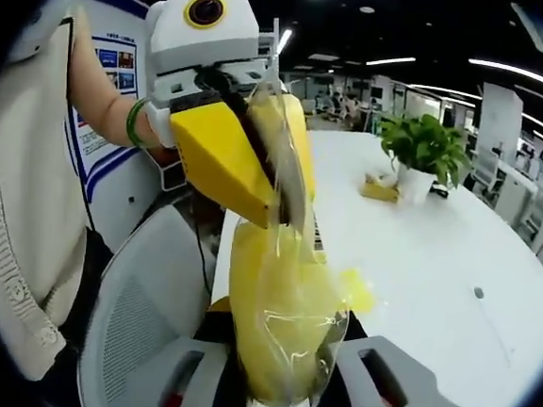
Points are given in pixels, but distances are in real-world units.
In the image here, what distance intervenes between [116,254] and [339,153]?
43.78 inches

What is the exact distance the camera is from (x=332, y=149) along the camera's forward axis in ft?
3.750

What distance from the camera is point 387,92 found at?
4.261 m

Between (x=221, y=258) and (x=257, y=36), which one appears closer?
(x=257, y=36)

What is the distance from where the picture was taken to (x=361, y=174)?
0.803 metres

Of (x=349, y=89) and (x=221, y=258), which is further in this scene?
(x=349, y=89)

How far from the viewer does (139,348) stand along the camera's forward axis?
17.5 cm

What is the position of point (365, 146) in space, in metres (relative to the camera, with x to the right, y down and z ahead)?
(0.645, -0.398, 1.231)

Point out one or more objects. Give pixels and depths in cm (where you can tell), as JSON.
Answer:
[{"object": "potted plant", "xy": [424, 147], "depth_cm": 43.8}, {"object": "clear film bag", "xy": [288, 293]}, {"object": "small yellow box", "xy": [381, 187], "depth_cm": 58.9}, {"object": "grey mesh chair", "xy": [138, 331]}]

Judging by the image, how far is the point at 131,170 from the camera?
5.376ft

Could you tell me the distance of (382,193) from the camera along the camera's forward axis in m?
0.596

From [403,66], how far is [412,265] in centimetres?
593.3

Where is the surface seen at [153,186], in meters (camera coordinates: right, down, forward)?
(-1.390, -0.206, 2.039)

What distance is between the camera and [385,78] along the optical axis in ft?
13.470

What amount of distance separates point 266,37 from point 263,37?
1.18 inches

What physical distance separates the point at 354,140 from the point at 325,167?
0.683 m

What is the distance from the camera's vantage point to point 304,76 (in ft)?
15.700

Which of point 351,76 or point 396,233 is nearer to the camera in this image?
point 396,233
